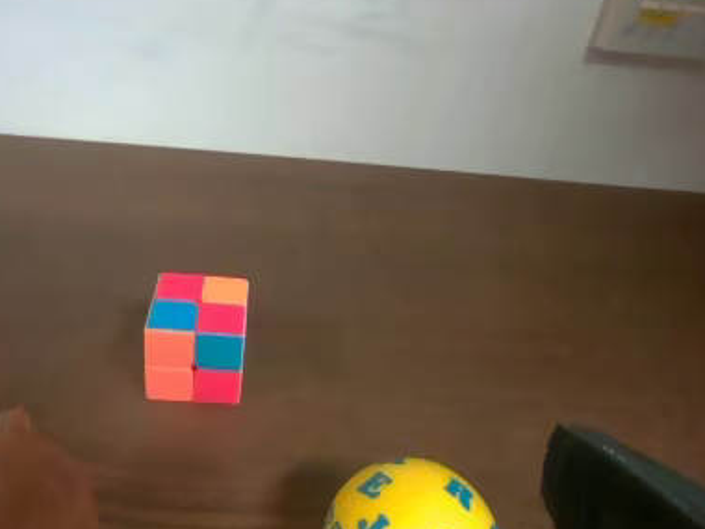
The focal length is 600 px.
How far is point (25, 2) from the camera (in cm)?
55.1
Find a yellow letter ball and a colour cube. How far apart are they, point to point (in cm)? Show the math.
Yellow letter ball: pixel (410, 513), depth: about 20.7 cm
Colour cube: pixel (195, 325), depth: about 30.7 cm
Difference across the image: about 10.0 cm
Depth difference = 30.7 - 20.7 = 10.0 cm
Distance = sqrt(difference across the image^2 + depth difference^2) = sqrt(10.0^2 + 10.0^2) = 14.1 cm
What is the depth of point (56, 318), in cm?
37.4
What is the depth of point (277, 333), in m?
0.39
